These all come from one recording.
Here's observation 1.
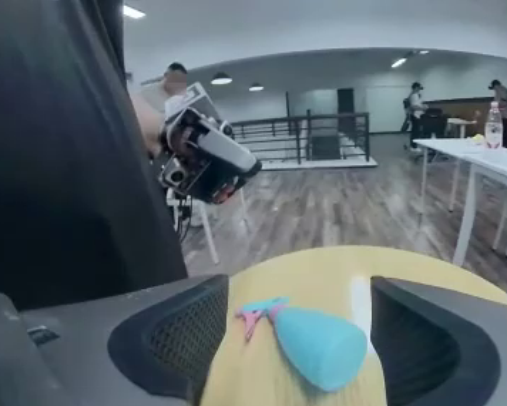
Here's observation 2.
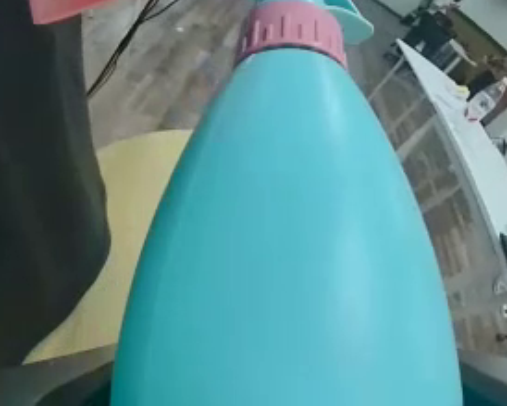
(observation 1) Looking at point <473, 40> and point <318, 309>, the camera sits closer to point <318, 309>.
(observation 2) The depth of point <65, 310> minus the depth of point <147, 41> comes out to -1.84 m.
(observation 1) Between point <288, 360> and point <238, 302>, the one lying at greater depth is point <238, 302>.
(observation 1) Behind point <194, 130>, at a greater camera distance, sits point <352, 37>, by 2.79 m.
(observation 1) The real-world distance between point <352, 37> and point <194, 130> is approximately 4.55 m.
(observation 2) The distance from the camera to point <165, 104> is 1.85 m.
